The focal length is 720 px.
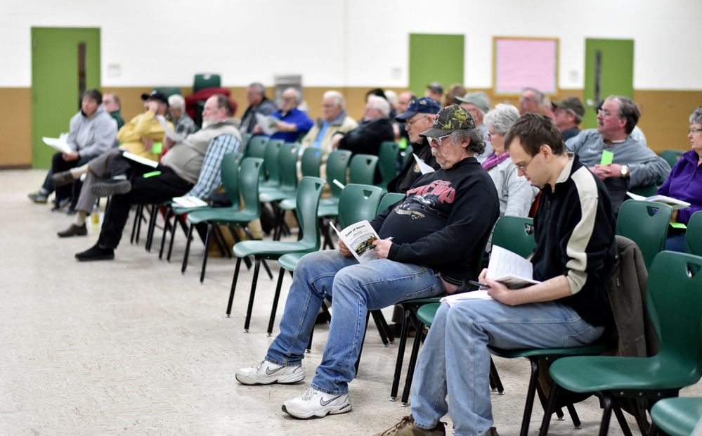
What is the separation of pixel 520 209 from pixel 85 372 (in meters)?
2.09

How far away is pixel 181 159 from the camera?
5.65m

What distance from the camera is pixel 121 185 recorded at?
17.9 feet

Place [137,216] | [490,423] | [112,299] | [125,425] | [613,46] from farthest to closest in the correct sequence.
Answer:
[613,46], [137,216], [112,299], [125,425], [490,423]

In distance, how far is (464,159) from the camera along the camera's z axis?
9.73 feet

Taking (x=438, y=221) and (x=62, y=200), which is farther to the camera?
(x=62, y=200)

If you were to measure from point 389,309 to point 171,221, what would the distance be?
13.5 ft

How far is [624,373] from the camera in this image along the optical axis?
208 cm

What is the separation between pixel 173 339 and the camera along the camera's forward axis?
370 centimetres

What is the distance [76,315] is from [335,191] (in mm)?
2273

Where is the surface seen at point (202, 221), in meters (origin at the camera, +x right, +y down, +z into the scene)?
(-1.01, 0.03, 4.88)

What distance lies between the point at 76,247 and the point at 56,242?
0.33 m

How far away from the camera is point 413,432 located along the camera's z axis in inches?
91.9

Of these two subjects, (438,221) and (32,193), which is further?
(32,193)

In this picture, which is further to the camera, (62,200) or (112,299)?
(62,200)

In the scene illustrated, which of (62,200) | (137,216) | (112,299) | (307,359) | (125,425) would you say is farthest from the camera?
(62,200)

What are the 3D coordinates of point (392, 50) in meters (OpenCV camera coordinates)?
(0.74, -3.00, 12.80)

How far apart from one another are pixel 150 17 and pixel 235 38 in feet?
4.61

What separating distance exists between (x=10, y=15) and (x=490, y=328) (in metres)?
11.2

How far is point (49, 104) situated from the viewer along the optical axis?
1169 centimetres

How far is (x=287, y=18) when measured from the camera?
40.3 ft

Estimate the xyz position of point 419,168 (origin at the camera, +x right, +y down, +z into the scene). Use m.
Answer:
(0.34, -0.24, 3.50)

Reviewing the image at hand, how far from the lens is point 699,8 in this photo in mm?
14133
